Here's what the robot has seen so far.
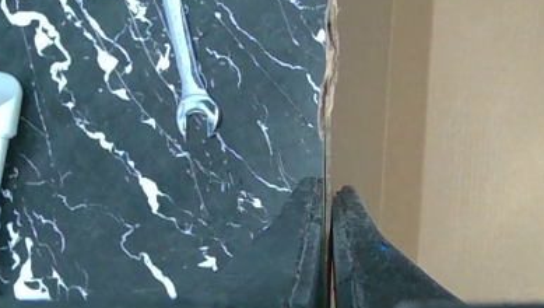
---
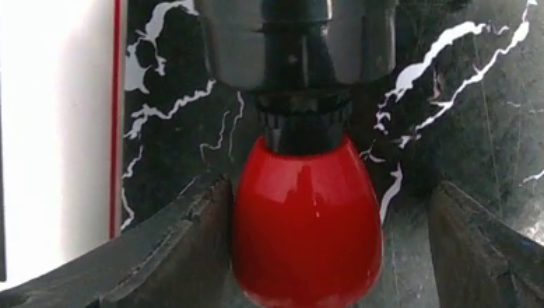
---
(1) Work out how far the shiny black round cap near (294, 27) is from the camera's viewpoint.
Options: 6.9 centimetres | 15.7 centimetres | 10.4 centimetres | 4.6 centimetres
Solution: 10.4 centimetres
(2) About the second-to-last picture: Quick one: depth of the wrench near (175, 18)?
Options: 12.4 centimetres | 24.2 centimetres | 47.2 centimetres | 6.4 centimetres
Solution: 47.2 centimetres
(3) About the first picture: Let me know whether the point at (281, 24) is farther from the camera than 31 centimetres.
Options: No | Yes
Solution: Yes
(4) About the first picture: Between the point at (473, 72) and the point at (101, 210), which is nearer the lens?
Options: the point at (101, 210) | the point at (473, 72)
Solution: the point at (473, 72)
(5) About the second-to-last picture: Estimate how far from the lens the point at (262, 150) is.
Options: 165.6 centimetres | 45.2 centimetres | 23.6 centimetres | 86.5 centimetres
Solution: 45.2 centimetres
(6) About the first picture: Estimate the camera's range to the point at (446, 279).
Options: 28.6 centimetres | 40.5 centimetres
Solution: 40.5 centimetres
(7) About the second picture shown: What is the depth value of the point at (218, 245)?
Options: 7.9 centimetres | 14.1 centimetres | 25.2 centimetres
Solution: 14.1 centimetres
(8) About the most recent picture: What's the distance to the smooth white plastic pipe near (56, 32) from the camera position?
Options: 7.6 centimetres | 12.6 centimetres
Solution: 12.6 centimetres
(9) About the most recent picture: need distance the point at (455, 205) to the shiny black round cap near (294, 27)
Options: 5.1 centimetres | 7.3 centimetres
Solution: 5.1 centimetres
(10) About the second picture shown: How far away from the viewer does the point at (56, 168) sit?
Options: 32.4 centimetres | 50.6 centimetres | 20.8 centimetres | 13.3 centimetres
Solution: 13.3 centimetres
